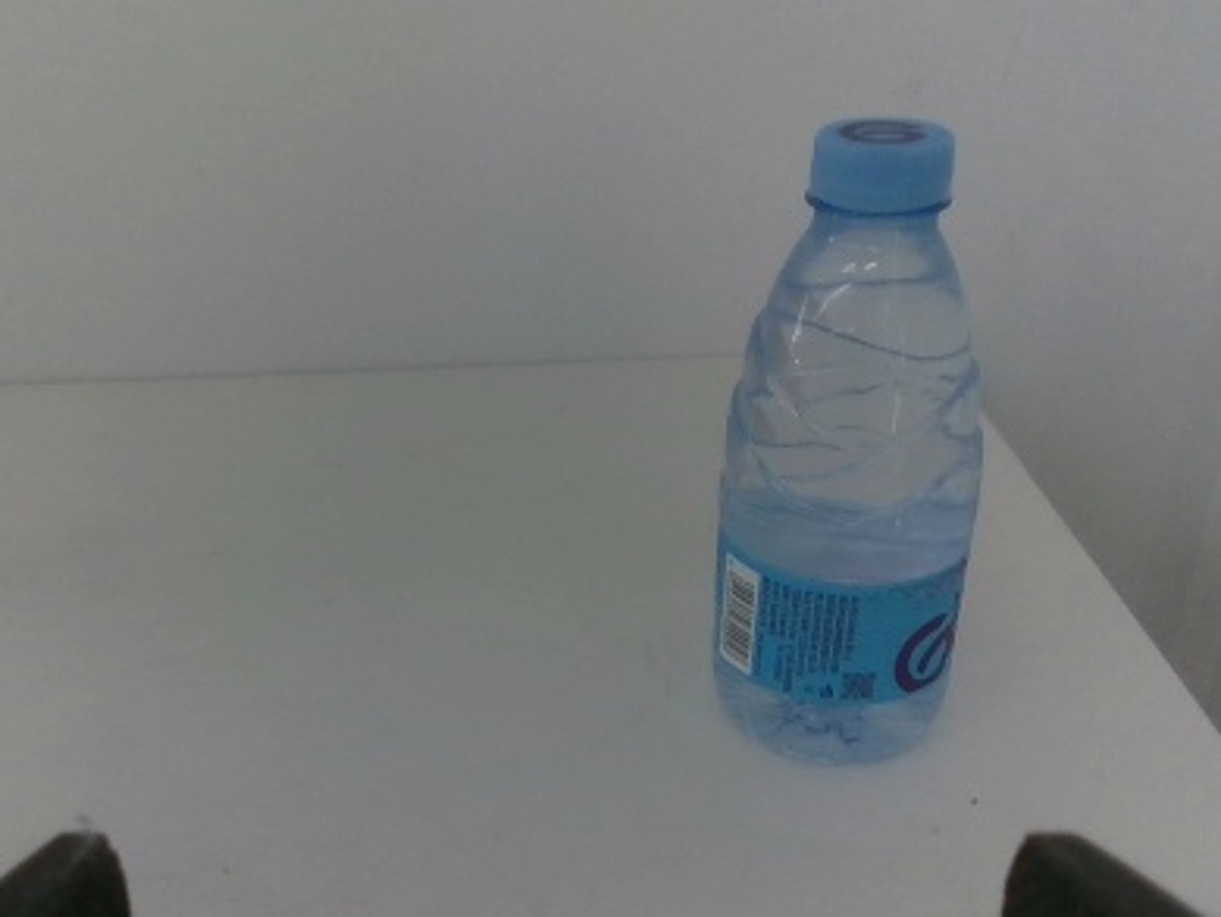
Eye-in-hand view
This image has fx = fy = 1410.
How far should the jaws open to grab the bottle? 6.3 cm
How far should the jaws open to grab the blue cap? 3.0 cm
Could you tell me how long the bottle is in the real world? 16.8 cm
